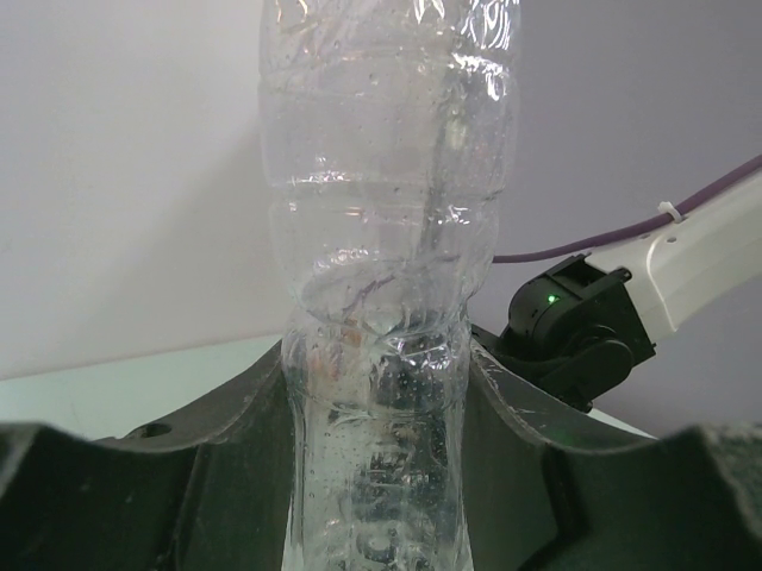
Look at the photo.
What is the forward (approach-axis) distance from the jaw tips to the bottle? A rough figure will do. Reply in plain English.
Answer:
The bottle lies ahead of the gripper tips, along the gripper axis, by 28 millimetres.
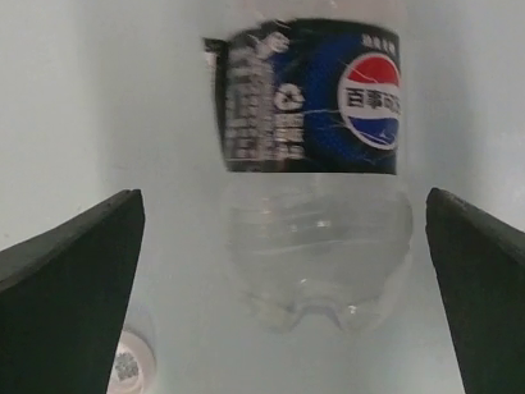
What is the forward (approach-axis) distance from the jaw tips to the dark label? A rough figure will do. Reply in plain English.
Answer:
The dark label lies ahead of the gripper tips, along the gripper axis, by 13 millimetres.
